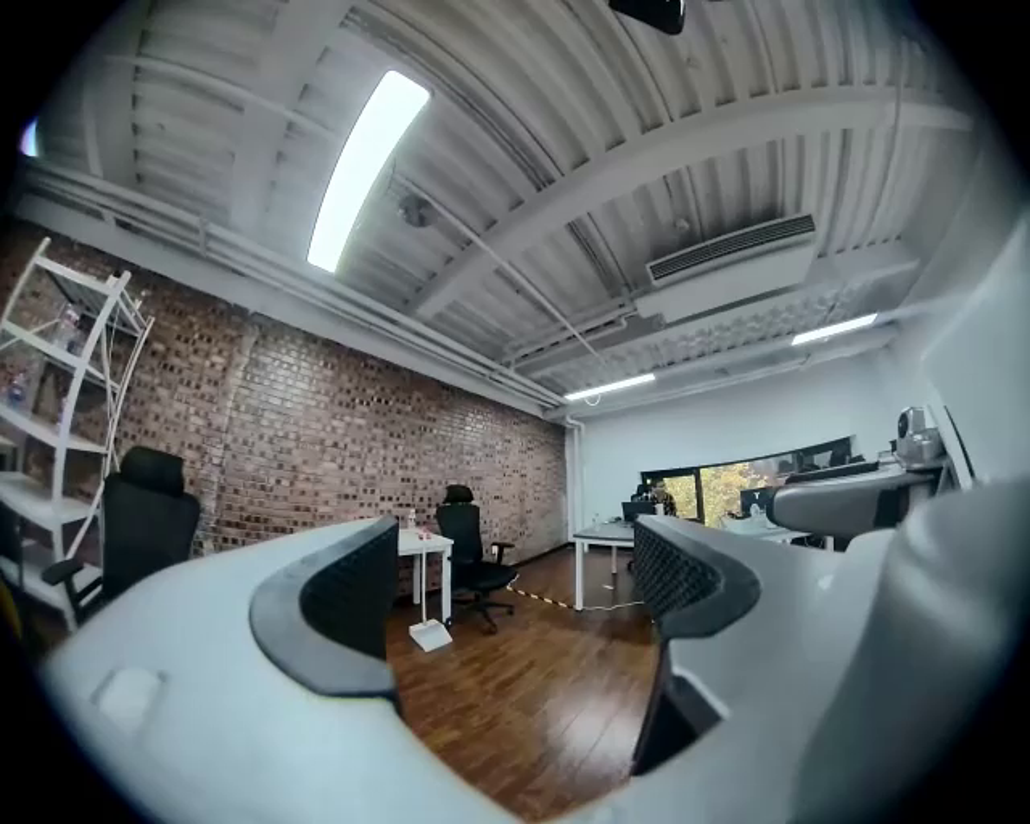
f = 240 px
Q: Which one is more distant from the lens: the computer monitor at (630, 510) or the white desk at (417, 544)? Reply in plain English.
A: Checking the computer monitor at (630, 510) against the white desk at (417, 544), the farther from the camera turns out to be the computer monitor.
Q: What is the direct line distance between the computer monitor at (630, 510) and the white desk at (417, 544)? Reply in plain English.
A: The distance from the computer monitor at (630, 510) to the white desk at (417, 544) is 2.162 m.
